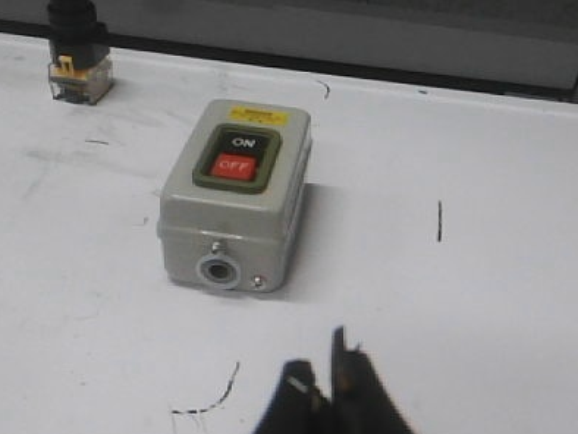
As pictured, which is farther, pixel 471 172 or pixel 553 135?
pixel 553 135

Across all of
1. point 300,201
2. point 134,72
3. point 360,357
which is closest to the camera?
point 360,357

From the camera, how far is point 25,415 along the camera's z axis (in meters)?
0.280

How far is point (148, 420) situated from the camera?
28.1cm

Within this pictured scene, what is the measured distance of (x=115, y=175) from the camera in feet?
1.356

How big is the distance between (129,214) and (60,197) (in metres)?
0.041

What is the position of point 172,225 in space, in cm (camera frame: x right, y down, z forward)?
(-5.1, 0.4, 32.0)

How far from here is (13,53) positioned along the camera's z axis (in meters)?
0.527

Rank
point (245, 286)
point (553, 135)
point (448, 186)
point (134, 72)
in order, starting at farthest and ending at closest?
point (134, 72), point (553, 135), point (448, 186), point (245, 286)

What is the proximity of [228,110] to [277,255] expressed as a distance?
0.094 metres

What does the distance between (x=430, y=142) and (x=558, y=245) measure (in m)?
0.113

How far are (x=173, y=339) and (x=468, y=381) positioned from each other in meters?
0.127

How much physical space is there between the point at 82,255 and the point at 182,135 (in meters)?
0.123

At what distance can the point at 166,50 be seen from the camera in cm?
55.0

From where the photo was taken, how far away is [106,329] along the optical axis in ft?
1.042

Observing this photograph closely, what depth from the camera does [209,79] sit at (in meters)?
0.513

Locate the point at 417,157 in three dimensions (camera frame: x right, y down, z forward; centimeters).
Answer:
(8.0, -3.7, 44.7)

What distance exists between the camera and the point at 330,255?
0.367 metres

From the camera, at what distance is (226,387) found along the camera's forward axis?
29.5 centimetres

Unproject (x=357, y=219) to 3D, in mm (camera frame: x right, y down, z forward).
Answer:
(37, 1, 393)

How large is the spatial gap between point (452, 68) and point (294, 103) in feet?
0.406

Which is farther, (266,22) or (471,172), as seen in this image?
(266,22)

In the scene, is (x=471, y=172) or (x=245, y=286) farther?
(x=471, y=172)
